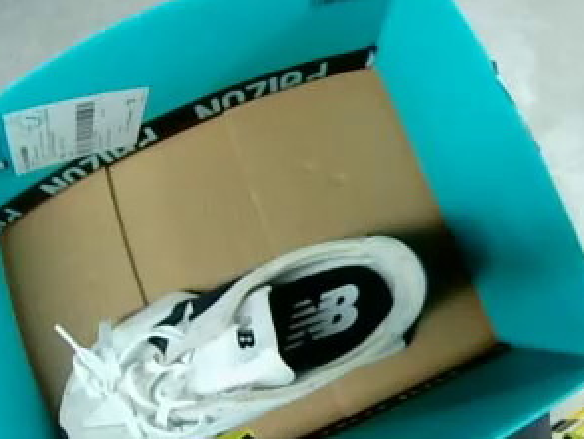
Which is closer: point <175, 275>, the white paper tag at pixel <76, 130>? white paper tag at pixel <76, 130>
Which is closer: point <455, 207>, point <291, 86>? point <455, 207>
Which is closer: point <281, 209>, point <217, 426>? point <217, 426>
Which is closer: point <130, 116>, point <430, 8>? point <430, 8>
